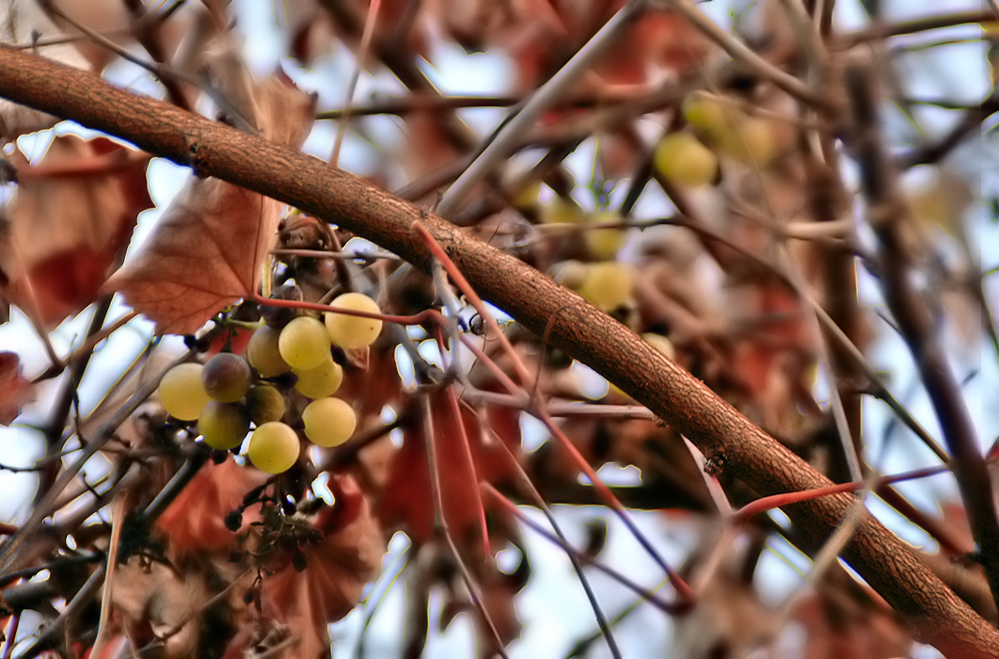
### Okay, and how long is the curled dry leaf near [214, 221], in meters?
~0.062 m.

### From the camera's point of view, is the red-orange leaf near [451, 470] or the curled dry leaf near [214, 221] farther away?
The red-orange leaf.

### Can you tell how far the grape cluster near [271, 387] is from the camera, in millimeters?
~311 mm.

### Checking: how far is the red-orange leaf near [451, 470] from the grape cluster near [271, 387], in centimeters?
~5.9 cm.

